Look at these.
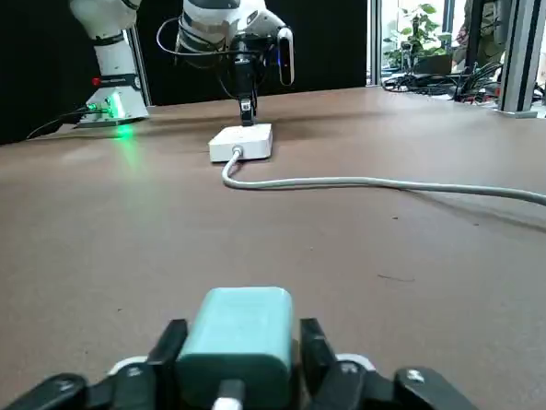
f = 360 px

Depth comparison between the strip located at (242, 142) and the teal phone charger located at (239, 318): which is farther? The strip
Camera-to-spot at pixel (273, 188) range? Around 15.0 in
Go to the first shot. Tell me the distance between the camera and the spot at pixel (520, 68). Around 24.5 in
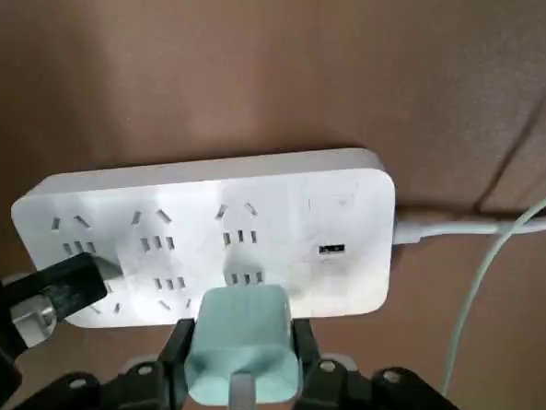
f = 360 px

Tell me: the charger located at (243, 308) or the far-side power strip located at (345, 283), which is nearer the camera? The charger
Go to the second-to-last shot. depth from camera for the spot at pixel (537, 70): Around 24.5 in
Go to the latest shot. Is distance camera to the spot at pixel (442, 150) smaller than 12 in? Yes
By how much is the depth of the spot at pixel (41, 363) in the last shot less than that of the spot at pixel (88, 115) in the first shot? 34.5 in
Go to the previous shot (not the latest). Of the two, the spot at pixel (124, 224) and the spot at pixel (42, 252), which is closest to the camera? The spot at pixel (42, 252)
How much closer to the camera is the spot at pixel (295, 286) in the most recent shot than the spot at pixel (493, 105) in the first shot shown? 26.2 in
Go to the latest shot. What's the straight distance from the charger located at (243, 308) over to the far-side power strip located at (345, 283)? Around 2.5 in
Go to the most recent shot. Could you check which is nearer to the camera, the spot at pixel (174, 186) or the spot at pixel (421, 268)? The spot at pixel (174, 186)
